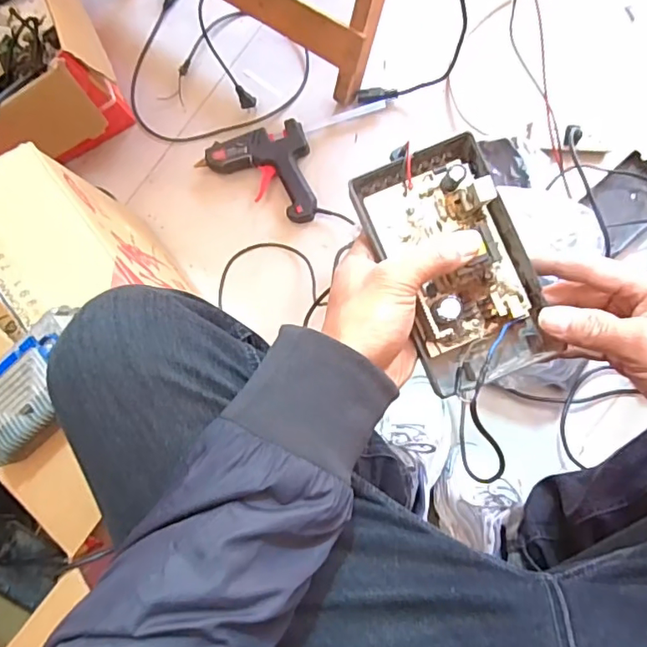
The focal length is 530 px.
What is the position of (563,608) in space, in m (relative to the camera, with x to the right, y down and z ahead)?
(0.154, 0.182, 0.342)

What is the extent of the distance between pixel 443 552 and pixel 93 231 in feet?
1.573

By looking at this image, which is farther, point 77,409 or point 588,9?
point 588,9

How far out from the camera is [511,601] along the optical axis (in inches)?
13.67

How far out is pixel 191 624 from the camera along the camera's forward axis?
25.7 centimetres

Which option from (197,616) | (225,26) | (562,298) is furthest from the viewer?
(225,26)

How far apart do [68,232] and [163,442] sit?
1.155ft

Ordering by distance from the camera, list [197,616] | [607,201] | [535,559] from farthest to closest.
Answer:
[607,201] > [535,559] > [197,616]

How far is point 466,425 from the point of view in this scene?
2.604 feet

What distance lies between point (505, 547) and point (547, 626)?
283 millimetres

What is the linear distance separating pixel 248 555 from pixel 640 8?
0.922 metres

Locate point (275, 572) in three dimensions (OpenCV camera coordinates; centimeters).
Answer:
(-2.6, 13.3, 28.6)

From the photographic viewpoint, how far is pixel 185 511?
292 mm

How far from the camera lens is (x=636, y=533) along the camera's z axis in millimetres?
384

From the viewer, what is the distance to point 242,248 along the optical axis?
0.856m

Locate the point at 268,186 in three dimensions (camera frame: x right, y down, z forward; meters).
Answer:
(-0.087, -0.216, 0.846)

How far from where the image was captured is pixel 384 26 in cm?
85.0

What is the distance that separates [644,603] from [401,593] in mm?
154

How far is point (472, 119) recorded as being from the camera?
2.656 feet

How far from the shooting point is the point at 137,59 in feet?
2.986

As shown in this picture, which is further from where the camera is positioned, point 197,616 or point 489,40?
point 489,40

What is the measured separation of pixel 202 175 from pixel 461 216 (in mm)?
592
